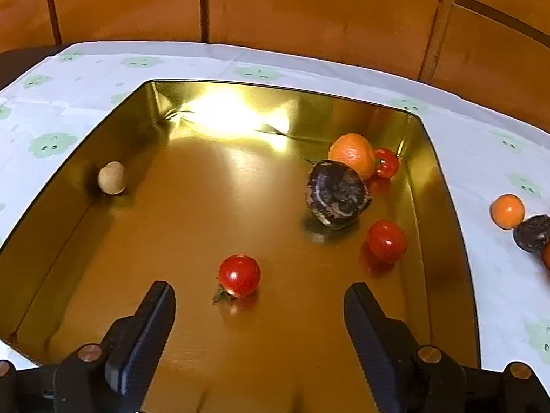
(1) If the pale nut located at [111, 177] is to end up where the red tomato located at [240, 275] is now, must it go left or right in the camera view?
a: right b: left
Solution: a
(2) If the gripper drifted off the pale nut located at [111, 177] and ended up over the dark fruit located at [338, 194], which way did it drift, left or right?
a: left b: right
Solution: b
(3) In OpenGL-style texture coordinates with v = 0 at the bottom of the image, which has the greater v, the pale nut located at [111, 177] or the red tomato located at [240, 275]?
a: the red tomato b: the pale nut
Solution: b
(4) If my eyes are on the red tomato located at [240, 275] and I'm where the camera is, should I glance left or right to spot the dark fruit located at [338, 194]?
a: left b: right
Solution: b
